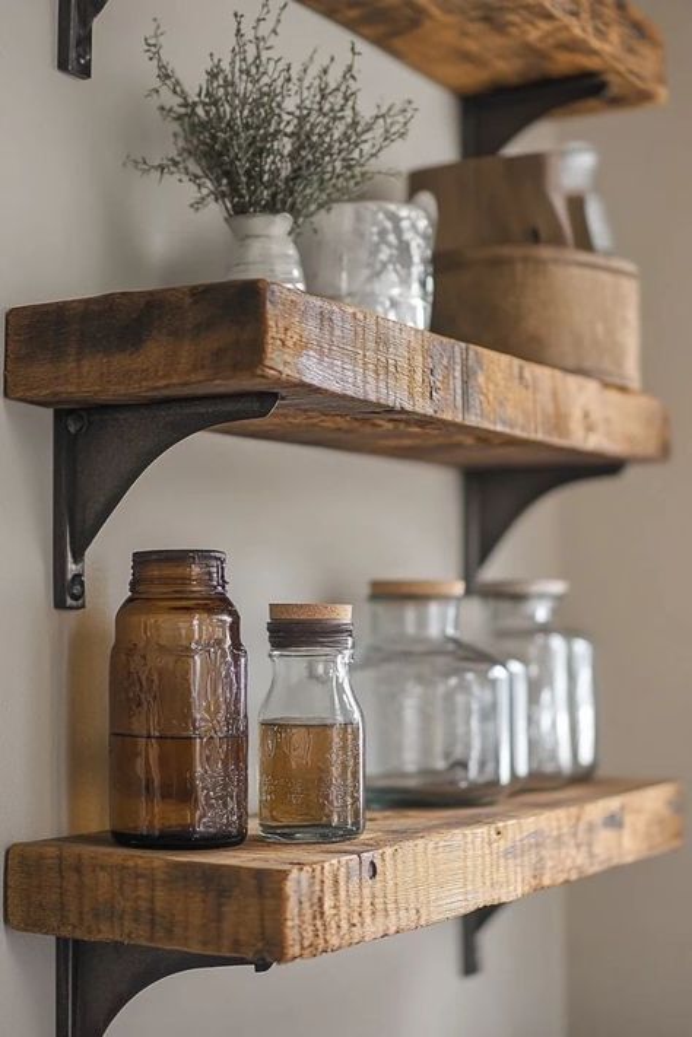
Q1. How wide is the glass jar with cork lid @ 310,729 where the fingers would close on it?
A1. About 0.07 m.

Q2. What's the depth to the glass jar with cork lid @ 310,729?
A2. About 1.63 m.

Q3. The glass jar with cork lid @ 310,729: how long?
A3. About 0.15 m.

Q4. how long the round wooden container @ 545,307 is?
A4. About 0.16 m.

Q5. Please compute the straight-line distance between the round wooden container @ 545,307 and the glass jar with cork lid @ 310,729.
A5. About 0.45 m.

